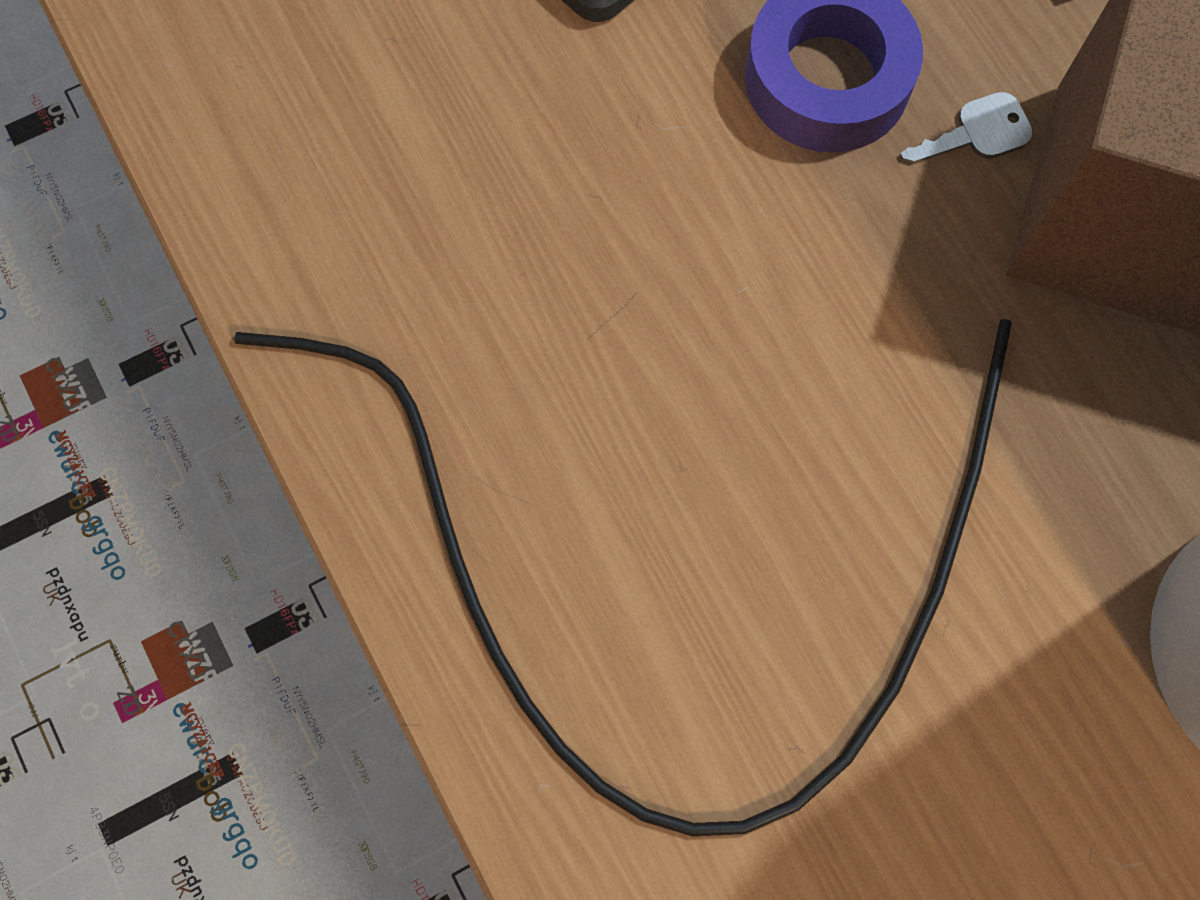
the spot at pixel (x=1037, y=164) camera range	488 millimeters.
the spot at pixel (x=1172, y=318) observed depth	469 millimeters.
d(the spot at pixel (x=1037, y=164), the key near (x=980, y=130))	22 millimeters.
the key near (x=980, y=130) distance to camera	492 millimeters.
